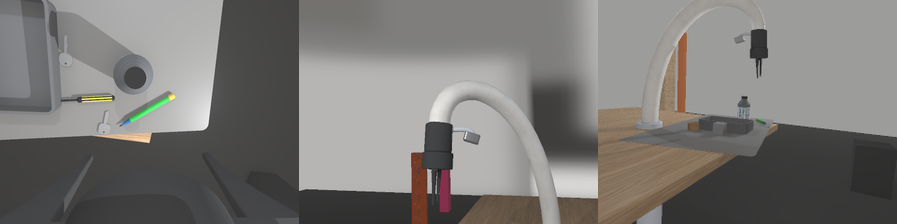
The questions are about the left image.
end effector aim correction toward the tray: left: 21.4 centimetres, up: 9.8 centimetres
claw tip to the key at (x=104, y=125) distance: 23.0 centimetres
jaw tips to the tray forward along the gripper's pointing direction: 18.5 centimetres
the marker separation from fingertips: 21.0 centimetres
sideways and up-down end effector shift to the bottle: left: 1.9 centimetres, up: 7.4 centimetres
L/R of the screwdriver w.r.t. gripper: left
